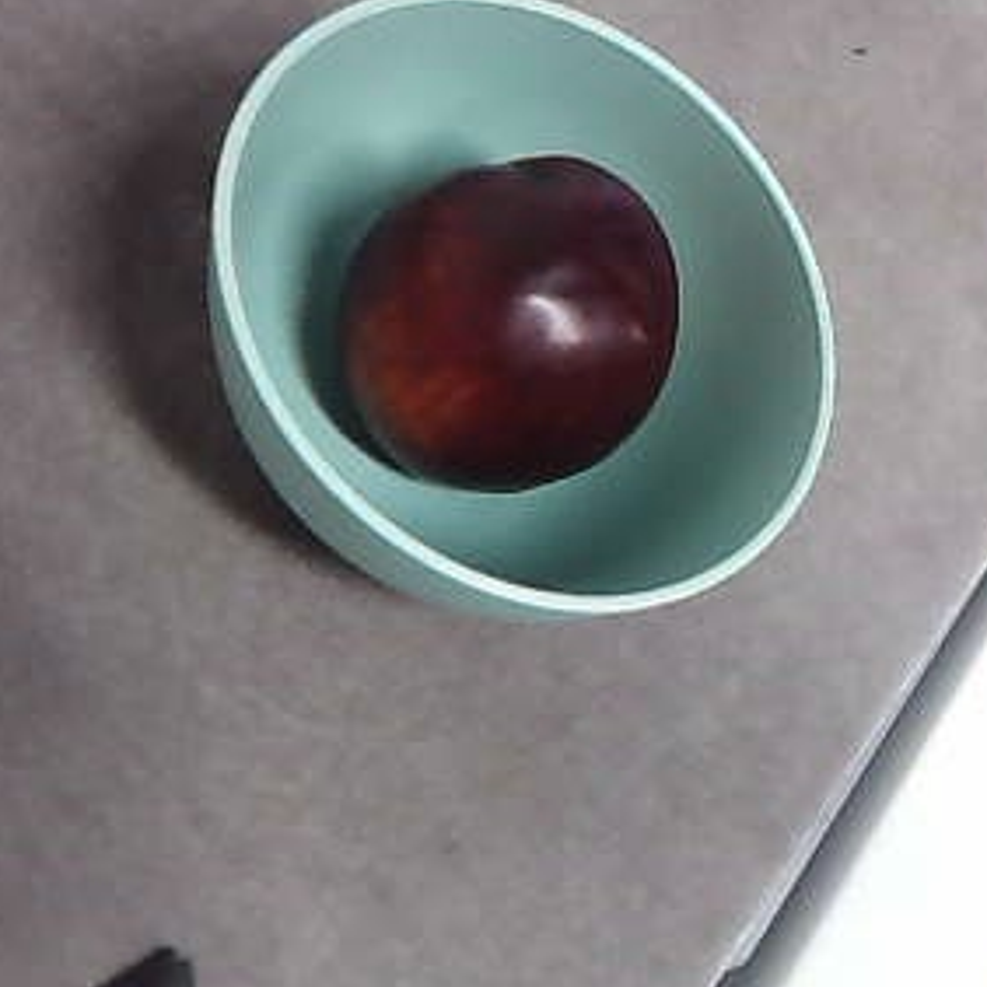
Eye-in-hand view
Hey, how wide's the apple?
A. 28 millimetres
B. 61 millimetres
B

